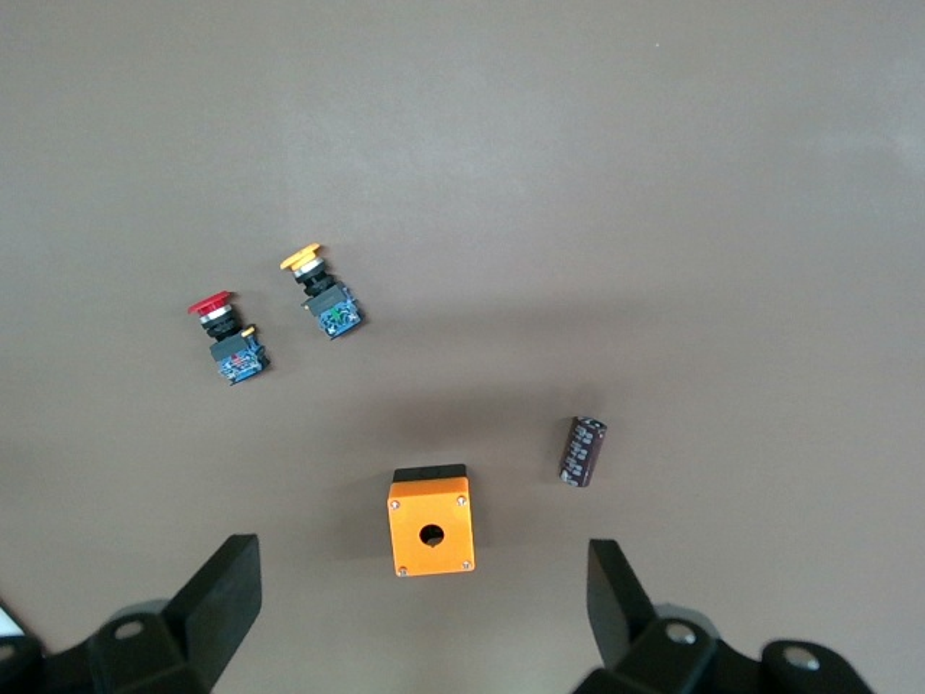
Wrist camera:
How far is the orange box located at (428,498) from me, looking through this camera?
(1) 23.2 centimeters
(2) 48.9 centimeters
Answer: (2) 48.9 centimeters
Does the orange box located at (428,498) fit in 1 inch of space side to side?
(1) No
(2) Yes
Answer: (1) No
